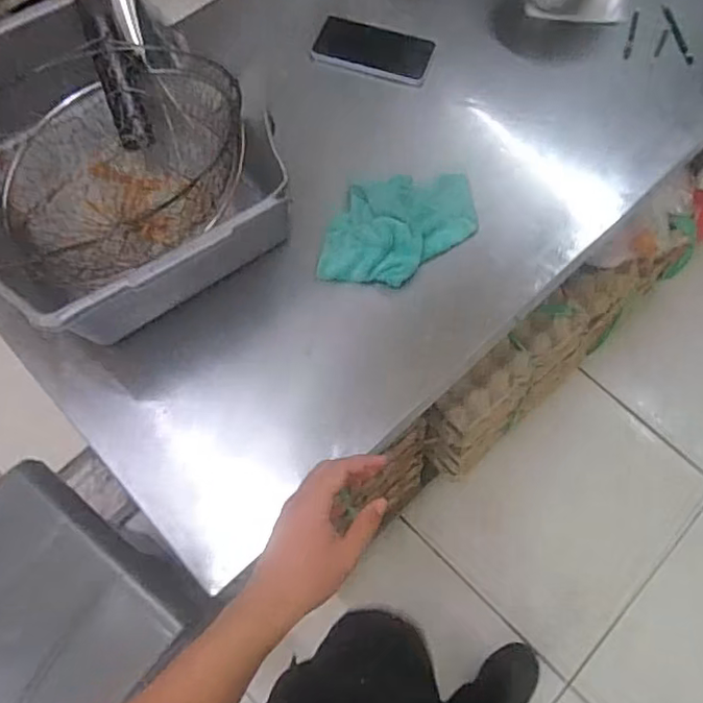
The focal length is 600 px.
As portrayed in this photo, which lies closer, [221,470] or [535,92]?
[221,470]

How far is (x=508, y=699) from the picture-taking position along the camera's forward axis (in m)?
1.256

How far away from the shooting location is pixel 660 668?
1269 mm

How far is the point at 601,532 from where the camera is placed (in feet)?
4.621

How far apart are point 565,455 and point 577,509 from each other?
0.136 metres

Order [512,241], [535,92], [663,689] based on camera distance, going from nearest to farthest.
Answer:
[512,241]
[535,92]
[663,689]

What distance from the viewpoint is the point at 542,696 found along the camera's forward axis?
1258mm

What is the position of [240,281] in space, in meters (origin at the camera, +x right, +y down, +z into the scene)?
(-0.129, -0.085, 0.765)

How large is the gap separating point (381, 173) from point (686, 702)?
51.09 inches

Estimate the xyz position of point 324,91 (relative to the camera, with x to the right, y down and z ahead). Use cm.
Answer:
(-3.0, -35.9, 85.1)

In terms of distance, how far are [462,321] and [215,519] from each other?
1.163 ft

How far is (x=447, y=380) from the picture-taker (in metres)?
0.702

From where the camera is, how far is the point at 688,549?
135.8cm

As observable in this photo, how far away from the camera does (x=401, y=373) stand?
0.704 m

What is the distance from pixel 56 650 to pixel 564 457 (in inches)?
43.06

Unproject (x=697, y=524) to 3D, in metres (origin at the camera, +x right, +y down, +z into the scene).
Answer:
(0.853, 0.425, 1.371)

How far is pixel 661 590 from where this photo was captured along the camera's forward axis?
1342mm

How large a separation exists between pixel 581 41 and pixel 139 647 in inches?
43.62

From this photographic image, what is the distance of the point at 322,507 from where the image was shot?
51.3cm

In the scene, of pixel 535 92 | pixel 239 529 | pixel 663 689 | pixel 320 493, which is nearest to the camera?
pixel 320 493

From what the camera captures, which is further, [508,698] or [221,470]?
[508,698]

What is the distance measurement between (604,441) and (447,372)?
930mm
